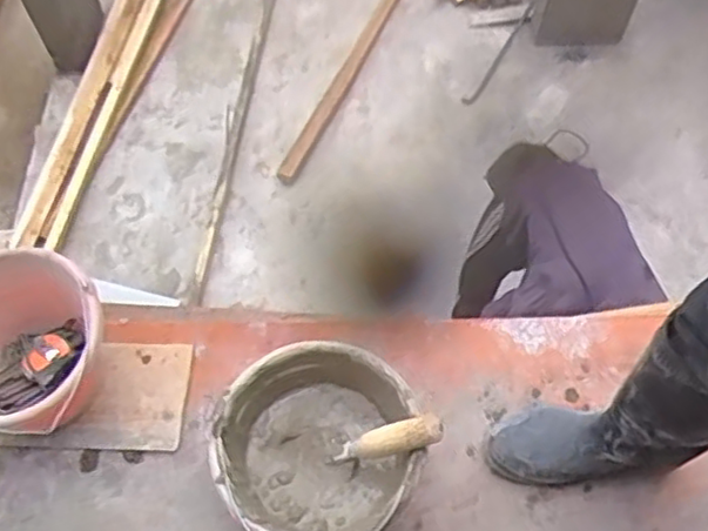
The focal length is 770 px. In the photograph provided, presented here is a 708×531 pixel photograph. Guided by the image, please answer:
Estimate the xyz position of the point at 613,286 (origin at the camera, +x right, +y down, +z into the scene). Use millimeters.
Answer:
(720, 57, 2171)

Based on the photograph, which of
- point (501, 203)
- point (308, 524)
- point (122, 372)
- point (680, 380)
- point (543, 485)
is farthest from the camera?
point (501, 203)

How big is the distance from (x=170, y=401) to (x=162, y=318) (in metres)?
0.14

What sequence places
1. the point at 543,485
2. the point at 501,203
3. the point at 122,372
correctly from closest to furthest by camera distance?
1. the point at 543,485
2. the point at 122,372
3. the point at 501,203

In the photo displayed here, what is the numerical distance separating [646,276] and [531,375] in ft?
3.91

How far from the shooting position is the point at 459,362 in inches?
44.49

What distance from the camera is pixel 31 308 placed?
1.11 metres

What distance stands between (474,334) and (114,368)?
53.8 cm

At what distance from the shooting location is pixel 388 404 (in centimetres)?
98.4

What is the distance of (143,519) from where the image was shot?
1022mm

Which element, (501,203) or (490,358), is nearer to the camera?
(490,358)

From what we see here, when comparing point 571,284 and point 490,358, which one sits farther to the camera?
point 571,284

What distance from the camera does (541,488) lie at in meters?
1.03

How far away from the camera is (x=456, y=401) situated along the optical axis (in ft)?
3.59

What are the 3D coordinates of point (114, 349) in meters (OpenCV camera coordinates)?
(-0.358, 0.126, 1.142)

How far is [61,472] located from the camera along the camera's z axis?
1067 mm

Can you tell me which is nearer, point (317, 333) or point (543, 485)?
point (543, 485)

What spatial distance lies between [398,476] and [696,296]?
427 mm

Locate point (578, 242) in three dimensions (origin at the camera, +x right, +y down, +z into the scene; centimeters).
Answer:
(64.8, -6.6, 225.9)

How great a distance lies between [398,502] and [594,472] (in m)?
0.28

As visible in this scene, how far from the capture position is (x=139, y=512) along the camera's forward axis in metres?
1.03

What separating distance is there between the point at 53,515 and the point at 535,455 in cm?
65.0

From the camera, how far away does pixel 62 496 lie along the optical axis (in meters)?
1.05
